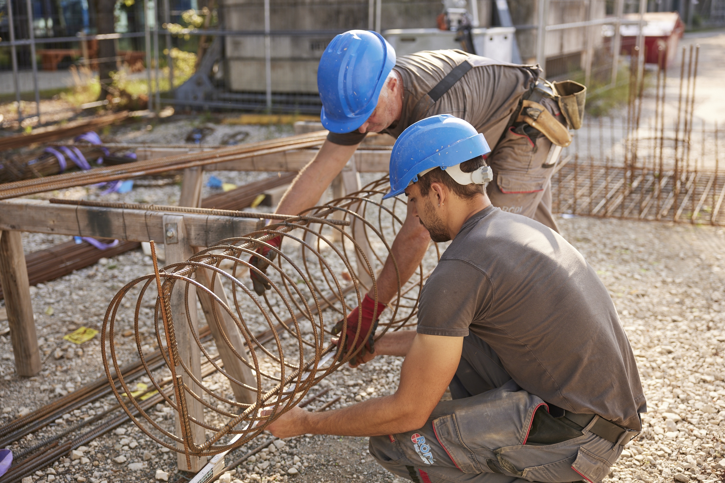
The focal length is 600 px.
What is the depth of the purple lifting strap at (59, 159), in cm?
680.5
